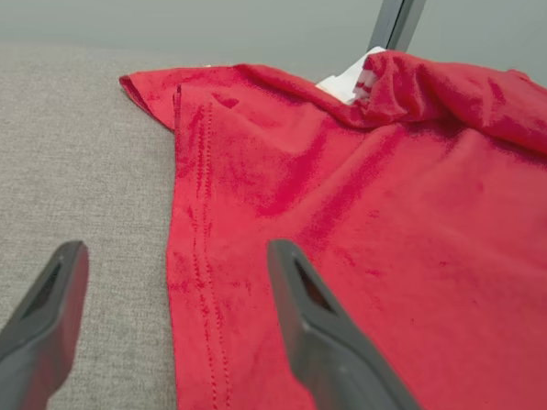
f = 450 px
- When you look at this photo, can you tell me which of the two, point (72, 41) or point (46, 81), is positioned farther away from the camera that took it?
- point (72, 41)
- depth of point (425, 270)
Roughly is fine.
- approximately 21 cm
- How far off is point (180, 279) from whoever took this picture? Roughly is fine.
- approximately 18 cm
